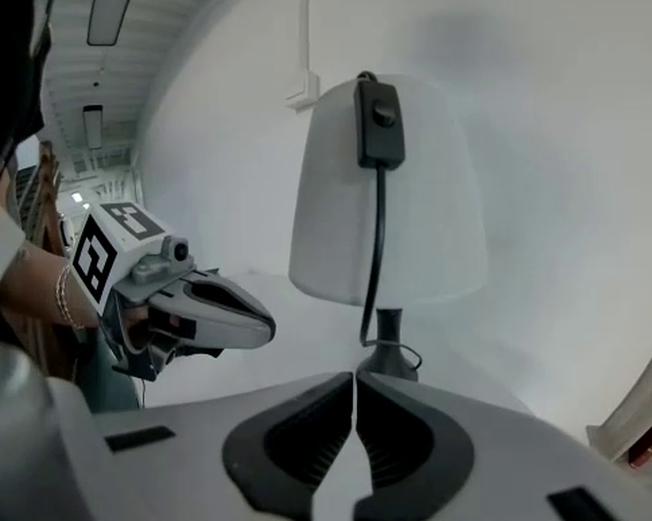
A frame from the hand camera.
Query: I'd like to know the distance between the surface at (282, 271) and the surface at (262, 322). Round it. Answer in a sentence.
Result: A straight line from the surface at (282, 271) to the surface at (262, 322) would be 24 inches long.
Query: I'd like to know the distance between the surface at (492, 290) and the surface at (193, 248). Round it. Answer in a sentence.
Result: A straight line from the surface at (492, 290) to the surface at (193, 248) would be 65 inches long.
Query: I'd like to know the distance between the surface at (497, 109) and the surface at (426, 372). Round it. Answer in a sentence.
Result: A straight line from the surface at (497, 109) to the surface at (426, 372) would be 20 inches long.
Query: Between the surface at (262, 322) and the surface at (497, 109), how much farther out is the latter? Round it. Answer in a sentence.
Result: The range offset of the surface at (497, 109) beyond the surface at (262, 322) is 3 inches.
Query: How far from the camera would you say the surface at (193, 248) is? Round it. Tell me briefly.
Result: The surface at (193, 248) sits 53 inches from the camera.
